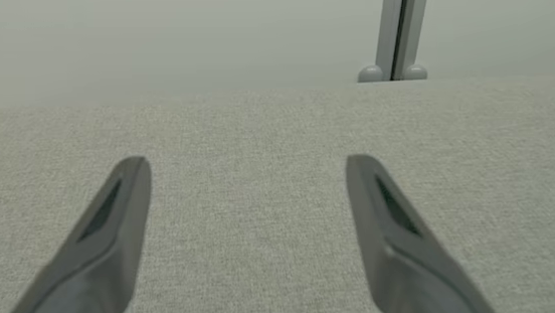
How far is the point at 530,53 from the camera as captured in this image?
822 mm

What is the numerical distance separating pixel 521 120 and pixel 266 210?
0.234 m

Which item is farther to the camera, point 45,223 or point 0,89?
point 0,89

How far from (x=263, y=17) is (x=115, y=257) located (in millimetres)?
704

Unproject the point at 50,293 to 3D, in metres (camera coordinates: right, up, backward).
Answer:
(-0.033, -0.020, -0.070)

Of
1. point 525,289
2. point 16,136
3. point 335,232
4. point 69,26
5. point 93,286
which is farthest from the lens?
point 69,26

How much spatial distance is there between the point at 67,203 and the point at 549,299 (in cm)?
28.0

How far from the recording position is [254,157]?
0.353 meters

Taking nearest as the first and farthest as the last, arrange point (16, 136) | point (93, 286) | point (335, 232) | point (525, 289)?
point (93, 286), point (525, 289), point (335, 232), point (16, 136)

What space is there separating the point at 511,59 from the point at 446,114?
505 mm

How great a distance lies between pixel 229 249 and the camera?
276mm

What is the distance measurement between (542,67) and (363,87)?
53.7cm

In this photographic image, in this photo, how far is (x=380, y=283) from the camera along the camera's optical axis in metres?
0.086

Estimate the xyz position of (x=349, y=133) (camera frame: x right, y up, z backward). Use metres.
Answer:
(0.055, 0.018, -0.381)

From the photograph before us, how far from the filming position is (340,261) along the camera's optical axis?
269mm

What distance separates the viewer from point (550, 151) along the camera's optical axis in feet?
1.173

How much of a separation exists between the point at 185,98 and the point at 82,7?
373 millimetres

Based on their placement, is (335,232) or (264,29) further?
(264,29)

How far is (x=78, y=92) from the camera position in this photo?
76.9 centimetres

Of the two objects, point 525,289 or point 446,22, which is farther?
point 446,22

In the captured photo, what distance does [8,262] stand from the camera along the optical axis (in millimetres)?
271

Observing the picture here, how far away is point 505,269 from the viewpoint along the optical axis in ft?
0.867

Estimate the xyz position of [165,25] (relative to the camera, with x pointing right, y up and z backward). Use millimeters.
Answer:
(-171, 199, -734)
